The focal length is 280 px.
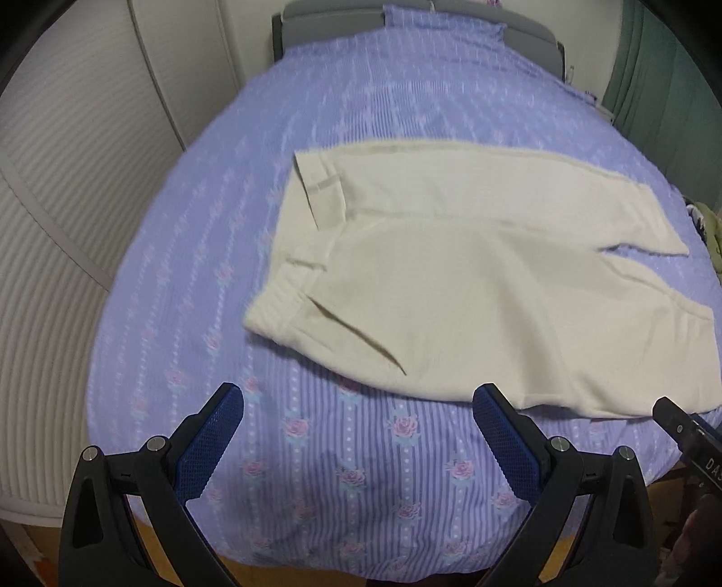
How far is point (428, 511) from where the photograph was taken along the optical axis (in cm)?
19.2

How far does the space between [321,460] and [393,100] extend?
2.174 ft

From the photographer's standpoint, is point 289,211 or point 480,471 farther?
point 289,211

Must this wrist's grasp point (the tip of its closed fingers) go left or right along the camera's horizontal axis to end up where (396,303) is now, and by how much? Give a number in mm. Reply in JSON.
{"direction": "right", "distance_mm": 35}

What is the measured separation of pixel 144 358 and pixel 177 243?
17.5cm

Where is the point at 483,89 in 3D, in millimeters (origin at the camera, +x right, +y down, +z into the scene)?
(355, -618, 550)

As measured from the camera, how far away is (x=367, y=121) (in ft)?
1.456

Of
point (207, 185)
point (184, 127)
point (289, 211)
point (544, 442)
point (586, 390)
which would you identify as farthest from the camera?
point (184, 127)

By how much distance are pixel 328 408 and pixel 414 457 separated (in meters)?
0.088

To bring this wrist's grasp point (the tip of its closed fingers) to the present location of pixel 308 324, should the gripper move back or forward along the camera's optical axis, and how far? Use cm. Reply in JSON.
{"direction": "forward", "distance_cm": 11.3}

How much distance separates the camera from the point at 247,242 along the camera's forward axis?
1.095 ft

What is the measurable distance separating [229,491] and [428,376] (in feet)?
0.723

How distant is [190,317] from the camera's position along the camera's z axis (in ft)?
0.930

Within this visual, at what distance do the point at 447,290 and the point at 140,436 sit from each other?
375mm

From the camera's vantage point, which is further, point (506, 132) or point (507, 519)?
point (506, 132)

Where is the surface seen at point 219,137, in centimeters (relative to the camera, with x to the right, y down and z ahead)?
(-31.8, -39.0, 49.4)

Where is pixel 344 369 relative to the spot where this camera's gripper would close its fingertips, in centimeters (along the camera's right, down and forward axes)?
(-1.1, 1.8, 10.2)

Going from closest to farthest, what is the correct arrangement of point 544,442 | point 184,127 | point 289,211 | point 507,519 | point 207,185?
point 544,442 → point 507,519 → point 289,211 → point 207,185 → point 184,127

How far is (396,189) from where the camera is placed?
0.321m

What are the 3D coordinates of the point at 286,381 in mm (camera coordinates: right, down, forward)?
(-68, 70, 252)

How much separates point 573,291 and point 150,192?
1468 mm

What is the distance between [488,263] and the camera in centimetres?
26.6

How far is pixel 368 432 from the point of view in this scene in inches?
8.88

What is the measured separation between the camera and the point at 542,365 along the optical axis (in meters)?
0.215

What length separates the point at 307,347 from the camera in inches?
9.28

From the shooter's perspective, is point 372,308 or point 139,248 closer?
point 372,308

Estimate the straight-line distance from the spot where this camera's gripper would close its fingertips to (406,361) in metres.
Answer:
0.112
